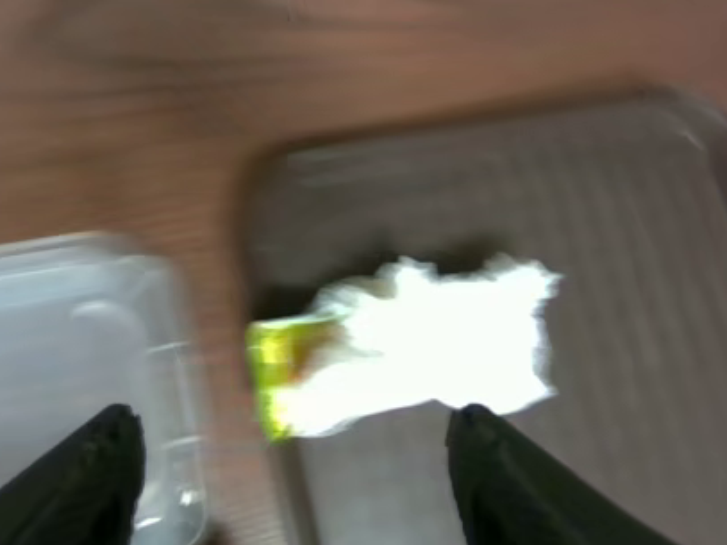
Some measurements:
The brown serving tray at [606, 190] is located 0.308 m from the end effector's fingertips.
